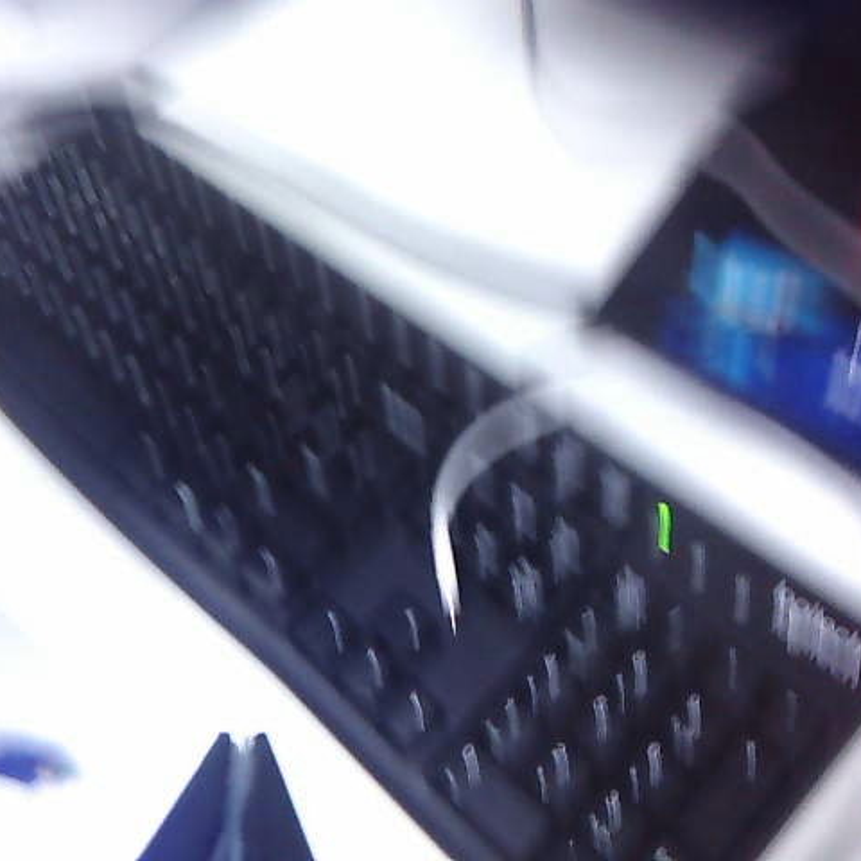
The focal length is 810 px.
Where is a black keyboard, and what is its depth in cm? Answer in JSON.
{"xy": [639, 695], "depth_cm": 26.2}
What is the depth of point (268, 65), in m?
0.497
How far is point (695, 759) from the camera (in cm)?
25.1
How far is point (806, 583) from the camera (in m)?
0.274
